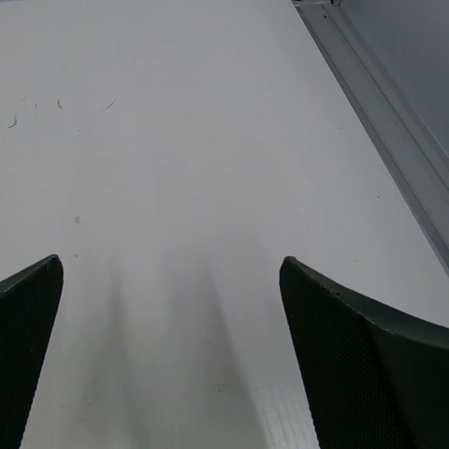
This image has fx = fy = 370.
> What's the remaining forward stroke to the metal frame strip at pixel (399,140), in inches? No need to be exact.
Roughly 7 in.
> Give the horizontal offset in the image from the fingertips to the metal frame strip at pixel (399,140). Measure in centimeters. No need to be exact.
20 cm right.
